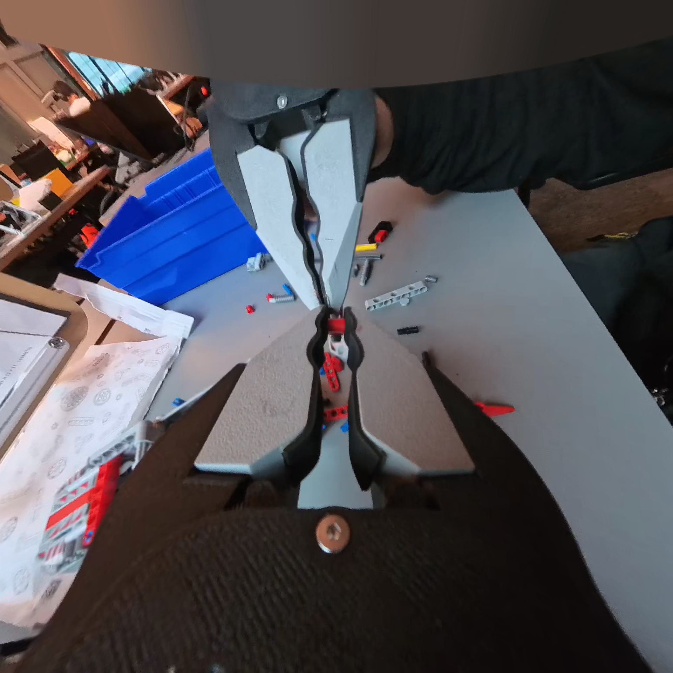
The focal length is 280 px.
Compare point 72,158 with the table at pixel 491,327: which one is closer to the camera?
the table at pixel 491,327

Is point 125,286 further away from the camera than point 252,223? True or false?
true

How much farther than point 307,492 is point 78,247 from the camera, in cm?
164.2 cm

